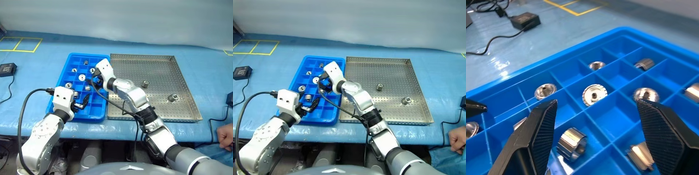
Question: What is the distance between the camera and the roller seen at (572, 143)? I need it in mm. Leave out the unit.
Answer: 158

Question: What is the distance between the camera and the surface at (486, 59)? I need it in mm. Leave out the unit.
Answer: 367

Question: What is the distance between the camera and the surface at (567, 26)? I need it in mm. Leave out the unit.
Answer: 463

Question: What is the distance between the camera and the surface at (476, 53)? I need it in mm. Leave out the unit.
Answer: 381

